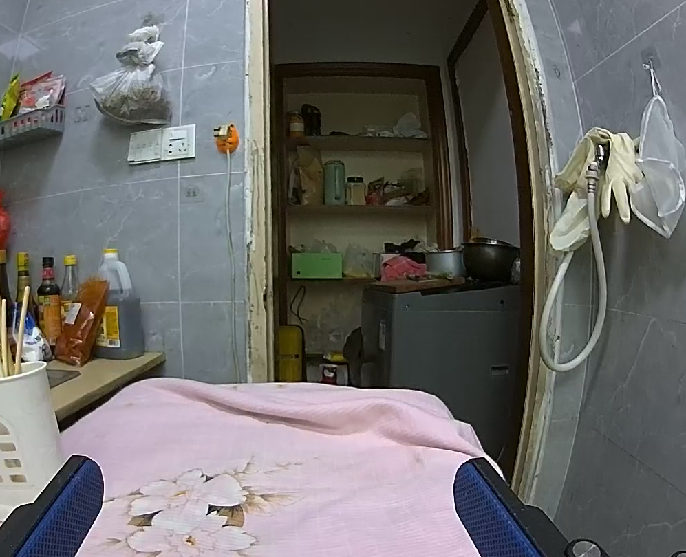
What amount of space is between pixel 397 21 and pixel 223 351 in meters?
2.028

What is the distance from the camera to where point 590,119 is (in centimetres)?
90.3

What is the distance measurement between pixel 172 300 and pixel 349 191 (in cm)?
149.4

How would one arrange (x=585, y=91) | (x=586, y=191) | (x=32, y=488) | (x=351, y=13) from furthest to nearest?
(x=351, y=13) → (x=585, y=91) → (x=586, y=191) → (x=32, y=488)

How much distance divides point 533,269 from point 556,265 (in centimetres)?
8.7

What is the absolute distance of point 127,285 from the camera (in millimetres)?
849

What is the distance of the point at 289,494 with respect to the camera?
0.334m

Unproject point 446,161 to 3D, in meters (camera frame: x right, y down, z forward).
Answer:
(0.560, -0.622, 2.152)

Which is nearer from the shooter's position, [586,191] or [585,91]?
[586,191]

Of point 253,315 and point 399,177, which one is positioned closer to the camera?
point 253,315

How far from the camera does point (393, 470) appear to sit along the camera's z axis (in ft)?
1.250

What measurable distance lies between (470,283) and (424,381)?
1.212 ft

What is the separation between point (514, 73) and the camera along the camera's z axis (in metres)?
1.024

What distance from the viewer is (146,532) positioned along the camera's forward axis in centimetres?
24.5

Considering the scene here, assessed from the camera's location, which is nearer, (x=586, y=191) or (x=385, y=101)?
(x=586, y=191)

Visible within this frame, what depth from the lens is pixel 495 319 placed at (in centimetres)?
135.8

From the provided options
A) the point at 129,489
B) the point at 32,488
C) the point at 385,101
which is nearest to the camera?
the point at 32,488

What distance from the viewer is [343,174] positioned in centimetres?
225.8

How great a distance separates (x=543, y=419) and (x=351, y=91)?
201.4cm

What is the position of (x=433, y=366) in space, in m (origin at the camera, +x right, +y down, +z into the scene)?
(0.295, 0.274, 1.327)

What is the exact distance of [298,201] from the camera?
2229 millimetres

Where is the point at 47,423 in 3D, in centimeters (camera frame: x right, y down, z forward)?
(-21.6, 10.3, 24.4)

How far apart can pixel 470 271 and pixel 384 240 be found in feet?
2.820
